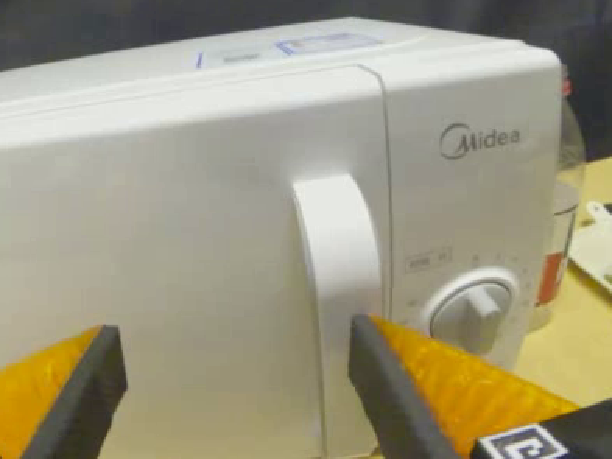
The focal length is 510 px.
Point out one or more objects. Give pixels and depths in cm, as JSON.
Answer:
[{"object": "microwave oven", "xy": [168, 241], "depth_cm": 17.0}]

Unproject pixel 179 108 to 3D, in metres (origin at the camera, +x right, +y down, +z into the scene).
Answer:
(-0.040, -0.043, 0.149)

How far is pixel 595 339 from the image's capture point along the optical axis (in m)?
0.348

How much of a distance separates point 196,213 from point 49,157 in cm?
5.5

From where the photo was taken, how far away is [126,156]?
152 mm

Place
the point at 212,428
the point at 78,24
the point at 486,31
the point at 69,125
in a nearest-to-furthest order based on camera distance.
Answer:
the point at 69,125 < the point at 212,428 < the point at 78,24 < the point at 486,31

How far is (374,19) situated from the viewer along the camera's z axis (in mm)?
630

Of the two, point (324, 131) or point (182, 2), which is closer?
point (324, 131)

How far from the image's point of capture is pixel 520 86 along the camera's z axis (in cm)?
16.5

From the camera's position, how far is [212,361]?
0.205m

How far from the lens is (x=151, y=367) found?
0.203 metres

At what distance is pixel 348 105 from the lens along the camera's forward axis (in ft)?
0.513

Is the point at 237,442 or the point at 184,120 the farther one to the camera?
the point at 237,442

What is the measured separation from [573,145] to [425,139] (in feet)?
0.632

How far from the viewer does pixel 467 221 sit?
189 millimetres

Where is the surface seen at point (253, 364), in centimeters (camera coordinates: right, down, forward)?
(-2.1, 6.8, 21.0)

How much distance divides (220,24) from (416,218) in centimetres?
51.7

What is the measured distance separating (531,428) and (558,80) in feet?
0.468
